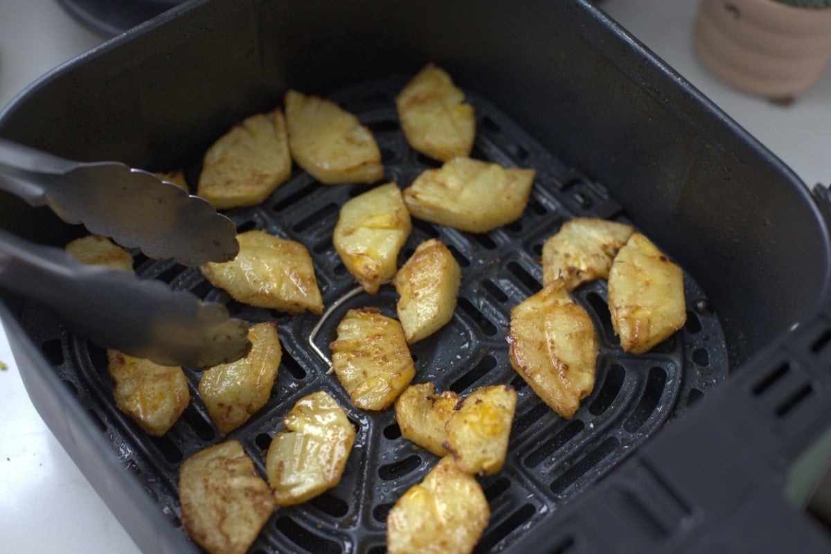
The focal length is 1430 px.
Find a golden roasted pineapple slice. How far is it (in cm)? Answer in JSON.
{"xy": [554, 347], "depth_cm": 52.2}
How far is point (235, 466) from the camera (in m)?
0.491
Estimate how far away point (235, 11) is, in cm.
54.6
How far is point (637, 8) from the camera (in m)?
0.671
